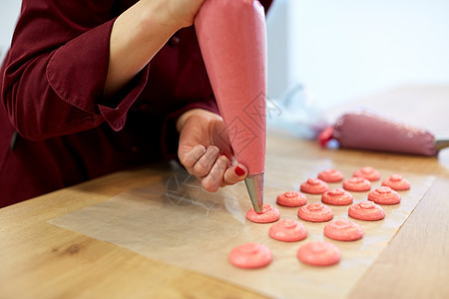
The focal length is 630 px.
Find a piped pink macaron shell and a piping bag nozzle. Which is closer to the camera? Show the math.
Piped pink macaron shell: at (319, 253), depth ≈ 57.8 cm
Piping bag nozzle: at (255, 190), depth ≈ 66.0 cm
Depths: 57.8 < 66.0
Closer: piped pink macaron shell
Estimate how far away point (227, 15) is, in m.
0.578
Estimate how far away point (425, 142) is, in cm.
91.7
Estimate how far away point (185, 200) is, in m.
0.731
